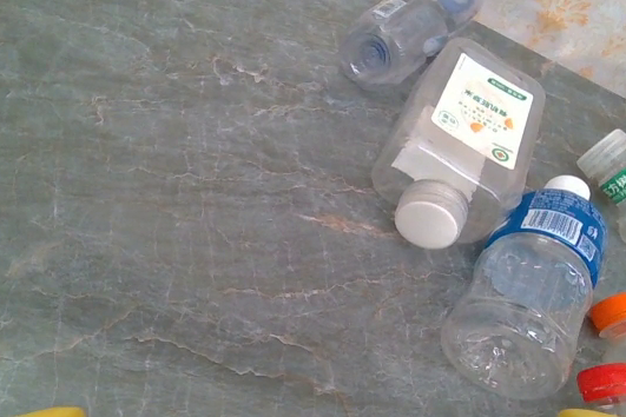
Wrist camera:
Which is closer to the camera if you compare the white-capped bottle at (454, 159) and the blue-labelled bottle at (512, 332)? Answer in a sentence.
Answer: Comparing the white-capped bottle at (454, 159) and the blue-labelled bottle at (512, 332), the smaller distance from the camera belongs to the blue-labelled bottle.
